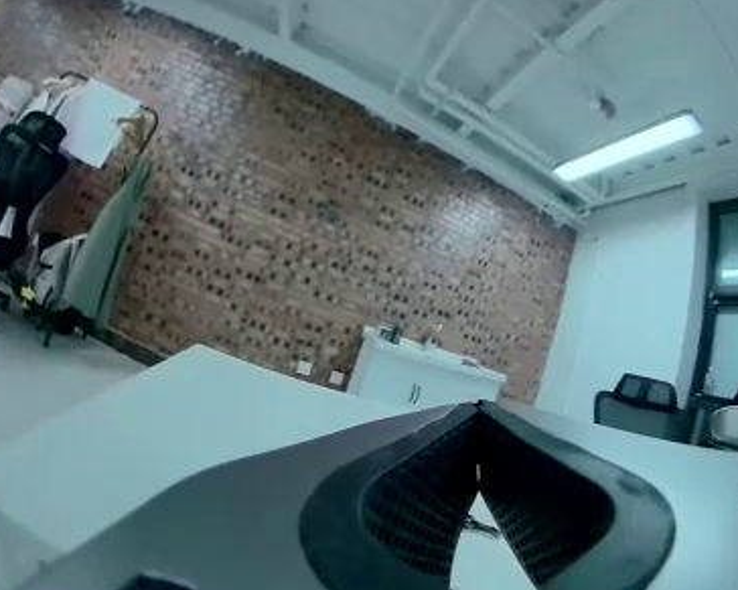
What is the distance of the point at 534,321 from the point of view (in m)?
2.603

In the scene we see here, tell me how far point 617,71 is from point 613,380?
2.282 metres

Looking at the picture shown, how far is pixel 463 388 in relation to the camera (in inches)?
78.62

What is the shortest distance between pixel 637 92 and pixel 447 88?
4.513 ft

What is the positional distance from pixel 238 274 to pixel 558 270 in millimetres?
2800

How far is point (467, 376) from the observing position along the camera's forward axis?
6.554 ft

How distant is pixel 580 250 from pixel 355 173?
230.9cm

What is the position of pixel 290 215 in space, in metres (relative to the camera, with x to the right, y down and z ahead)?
(-0.573, -0.550, 2.236)

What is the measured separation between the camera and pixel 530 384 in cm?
261.5

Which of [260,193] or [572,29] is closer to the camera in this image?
[572,29]

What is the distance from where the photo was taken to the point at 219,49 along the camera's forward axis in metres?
2.063

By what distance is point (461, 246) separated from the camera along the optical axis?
2461 millimetres

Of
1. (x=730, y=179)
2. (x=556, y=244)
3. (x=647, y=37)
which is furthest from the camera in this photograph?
(x=556, y=244)

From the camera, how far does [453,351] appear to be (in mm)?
2472

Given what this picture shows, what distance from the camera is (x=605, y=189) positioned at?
221.8cm

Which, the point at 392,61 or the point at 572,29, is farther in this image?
the point at 392,61

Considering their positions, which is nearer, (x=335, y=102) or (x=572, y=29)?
(x=572, y=29)

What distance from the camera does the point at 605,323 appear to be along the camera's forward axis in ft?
6.771

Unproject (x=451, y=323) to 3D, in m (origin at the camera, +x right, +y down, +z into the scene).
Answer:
(0.656, 0.243, 2.465)

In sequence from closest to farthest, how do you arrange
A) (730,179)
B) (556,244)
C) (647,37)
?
(647,37) < (730,179) < (556,244)

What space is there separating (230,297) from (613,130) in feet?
10.241

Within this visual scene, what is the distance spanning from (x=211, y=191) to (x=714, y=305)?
379.6 centimetres

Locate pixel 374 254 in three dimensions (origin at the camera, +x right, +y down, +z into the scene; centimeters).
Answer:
(3.2, -30.2, 234.3)
